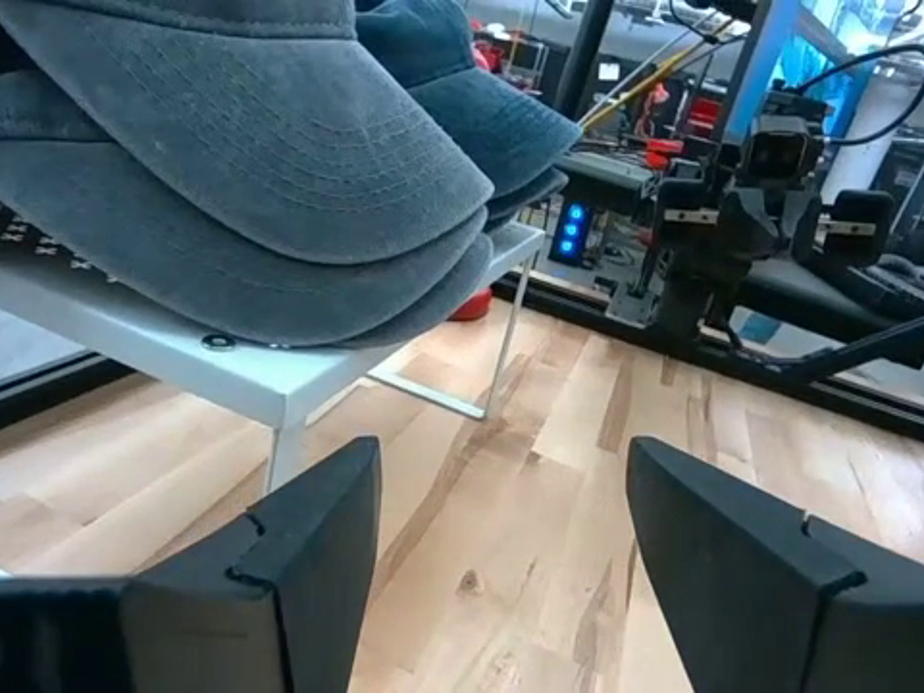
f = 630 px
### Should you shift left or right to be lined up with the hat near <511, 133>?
right

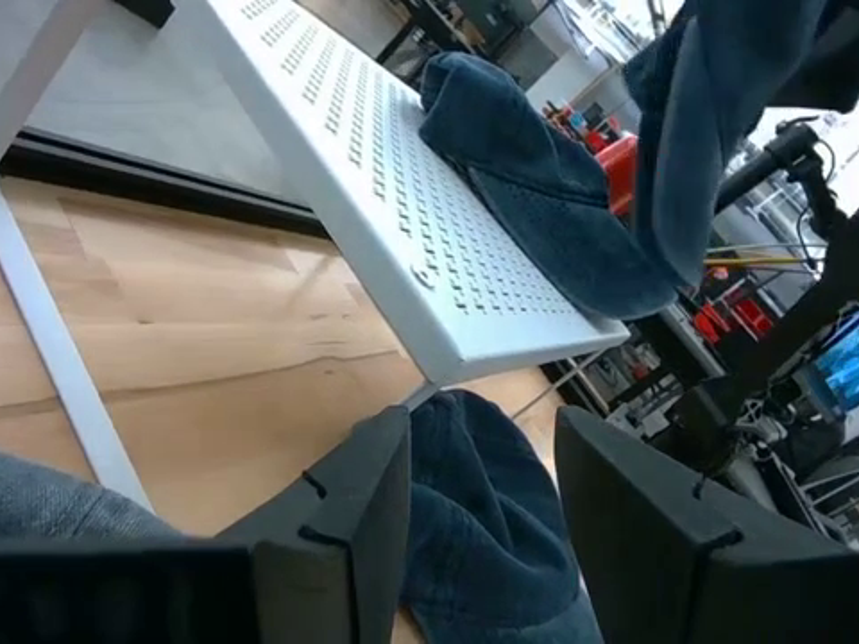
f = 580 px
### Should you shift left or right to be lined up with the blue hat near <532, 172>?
right

